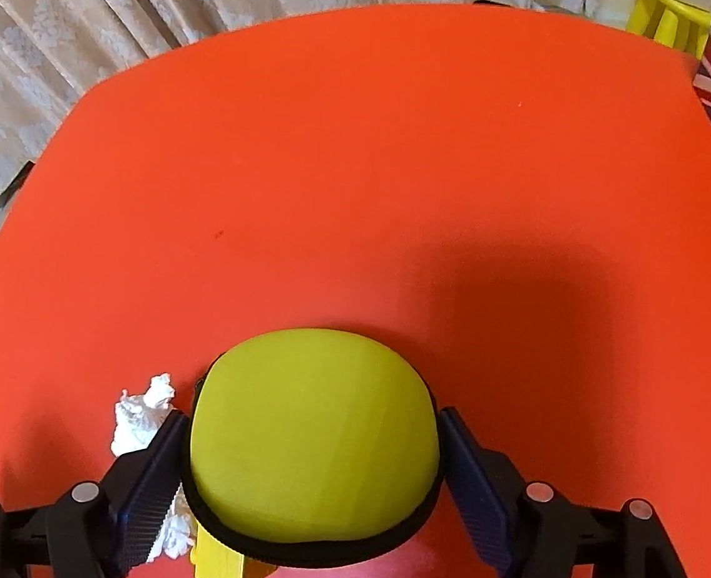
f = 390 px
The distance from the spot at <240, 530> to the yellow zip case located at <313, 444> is 2.9 centimetres.
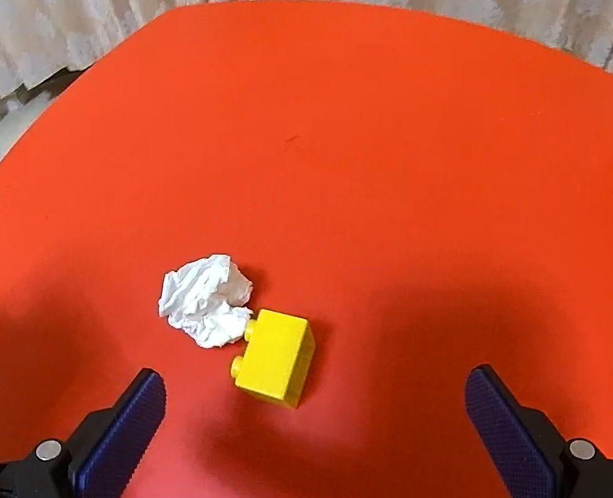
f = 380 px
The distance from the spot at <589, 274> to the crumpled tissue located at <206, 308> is 19.7 centimetres.
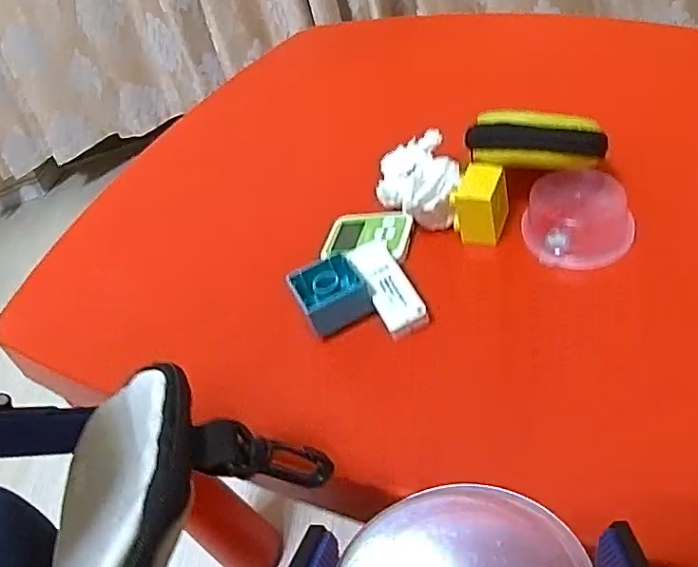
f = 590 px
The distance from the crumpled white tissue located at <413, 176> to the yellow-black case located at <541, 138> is 7.5 centimetres.
